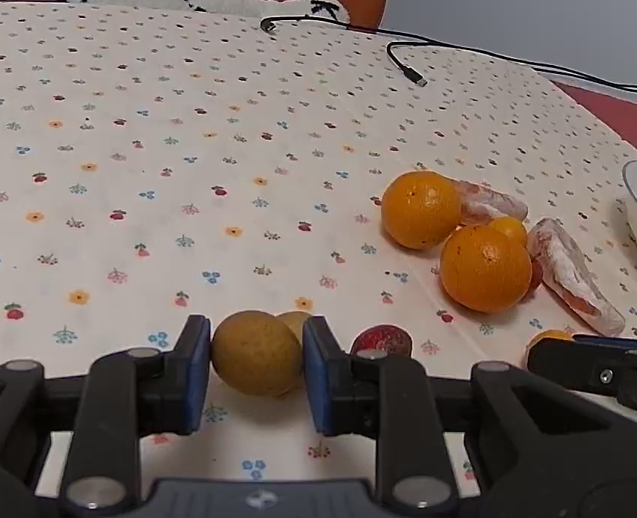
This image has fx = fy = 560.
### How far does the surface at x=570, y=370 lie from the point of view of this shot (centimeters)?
19.5 centimeters.

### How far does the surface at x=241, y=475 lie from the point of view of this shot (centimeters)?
15.9 centimeters.

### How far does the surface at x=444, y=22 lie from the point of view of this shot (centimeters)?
148.7 centimeters.

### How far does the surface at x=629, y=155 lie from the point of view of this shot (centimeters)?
53.1 centimeters.

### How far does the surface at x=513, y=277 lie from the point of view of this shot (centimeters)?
23.5 centimeters.

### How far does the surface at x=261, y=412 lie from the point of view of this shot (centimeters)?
17.9 centimeters.

